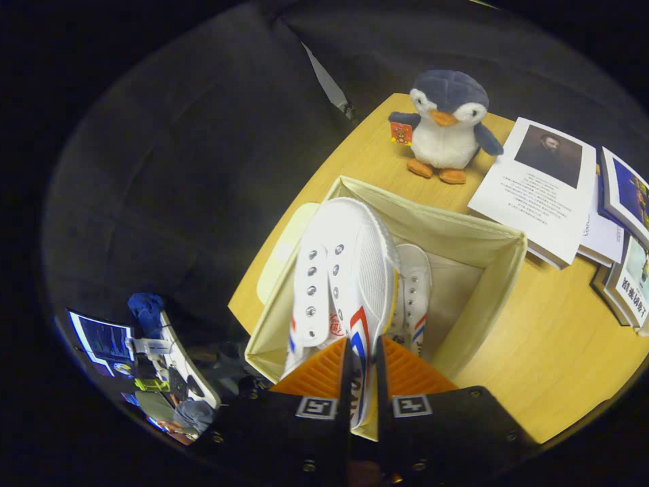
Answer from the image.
In this image, the depth of point (545, 169) is roughly 19 centimeters.
Measured from the camera, the plush penguin at (447, 124) is 21 centimeters away.
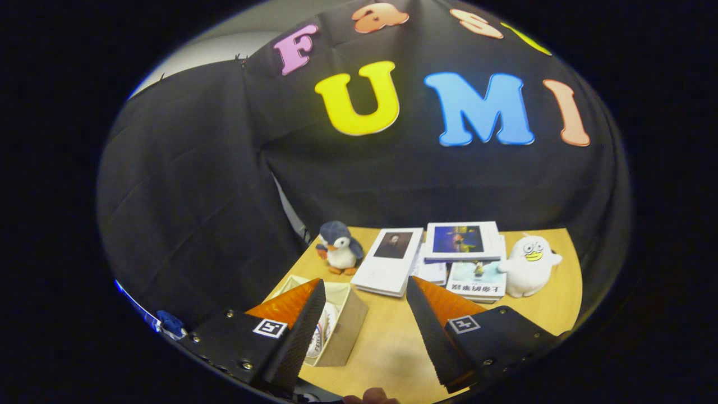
In this image, the depth of the open box at (342, 320) is roughly 33 centimeters.
Measured from the camera, point (471, 264) is 45 centimeters away.
